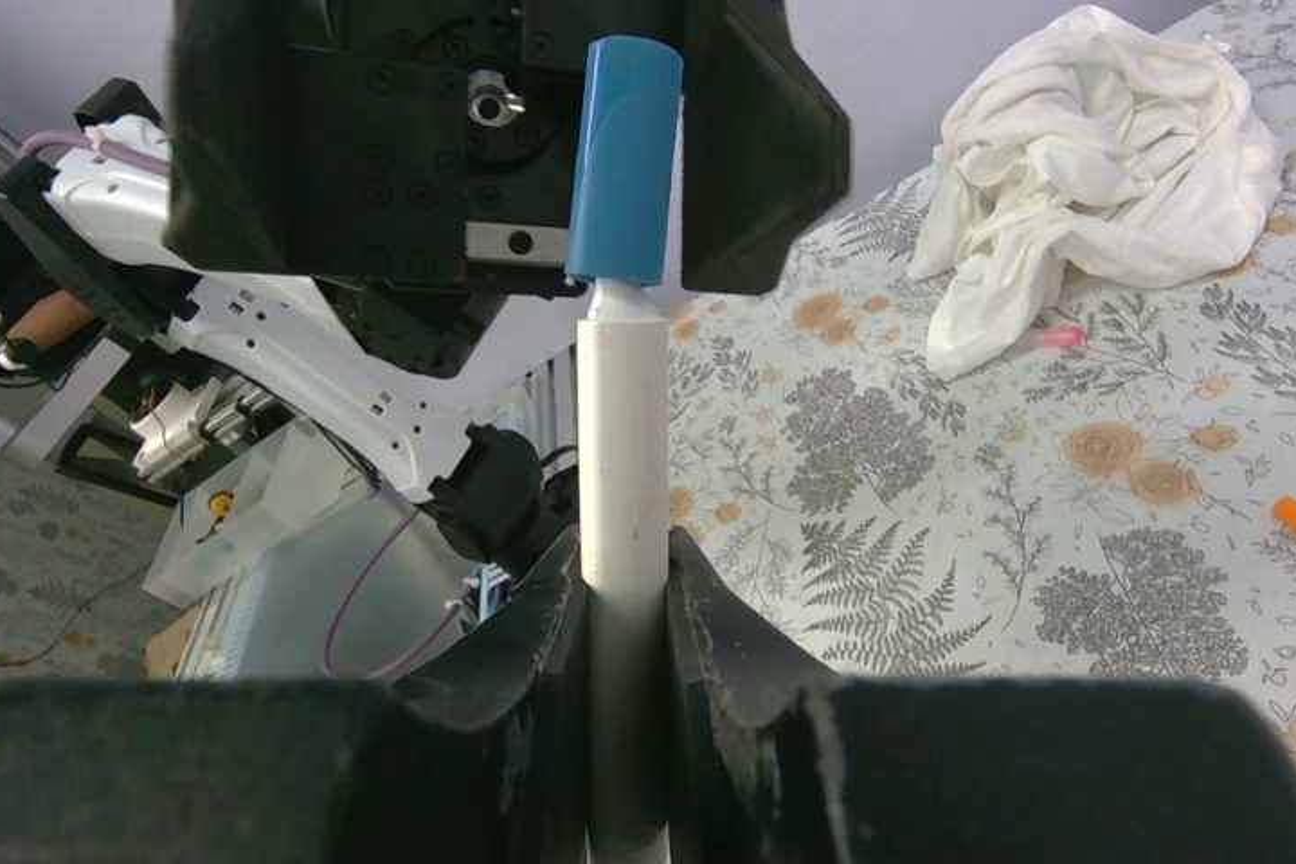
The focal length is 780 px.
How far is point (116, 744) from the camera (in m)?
0.032
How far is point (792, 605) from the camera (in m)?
0.507
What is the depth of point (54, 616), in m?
2.034
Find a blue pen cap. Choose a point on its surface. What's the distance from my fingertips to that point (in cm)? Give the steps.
Where the fingertips would meet: pixel (629, 536), depth: about 14.9 cm
Blue pen cap: pixel (623, 170), depth: about 9.9 cm
Ahead = object depth - fingertip depth = 9.9 - 14.9 = -5.0 cm
Right of the fingertips: about 0.0 cm
Down from the fingertips: about -5.3 cm
Straight-line distance = sqrt(ahead^2 + right^2 + down^2) = sqrt((-5.0)^2 + 0.0^2 + (-5.3)^2) = 7.3 cm
